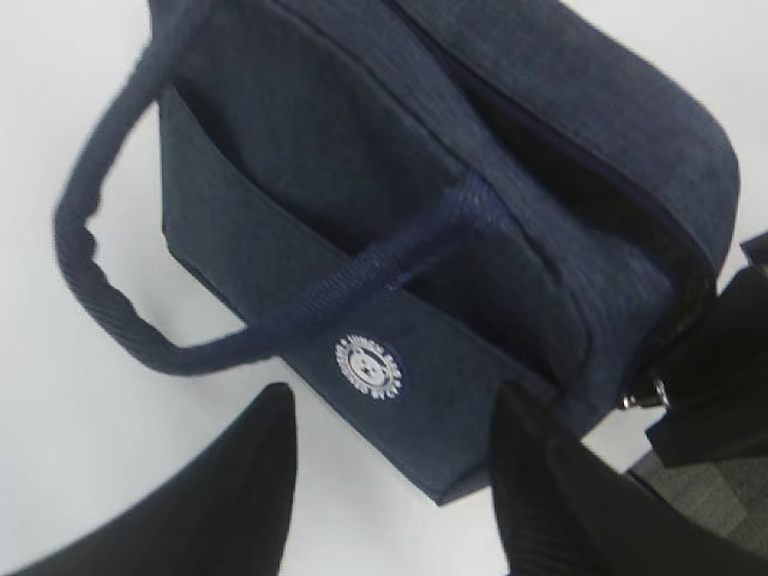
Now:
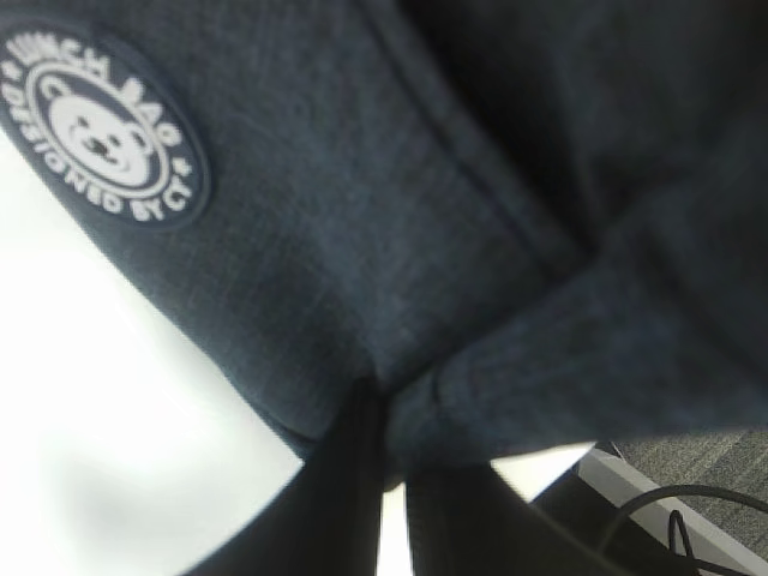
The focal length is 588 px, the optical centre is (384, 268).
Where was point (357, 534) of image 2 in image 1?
on the gripper
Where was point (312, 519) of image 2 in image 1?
on the gripper
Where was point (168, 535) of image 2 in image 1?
out of view
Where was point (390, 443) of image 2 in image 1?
on the gripper
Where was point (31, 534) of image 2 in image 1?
out of view
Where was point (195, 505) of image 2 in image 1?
out of view
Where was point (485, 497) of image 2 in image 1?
on the gripper
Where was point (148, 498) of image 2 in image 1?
out of view
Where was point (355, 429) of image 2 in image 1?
on the gripper
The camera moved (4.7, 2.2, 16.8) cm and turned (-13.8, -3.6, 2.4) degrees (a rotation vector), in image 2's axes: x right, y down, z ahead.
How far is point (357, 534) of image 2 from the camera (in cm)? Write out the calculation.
In image 1: it moves with the camera, so can't triangulate
Estimated depth ≈ 7.0 cm
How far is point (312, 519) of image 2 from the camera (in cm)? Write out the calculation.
In image 1: it moves with the camera, so can't triangulate
Estimated depth ≈ 7.2 cm
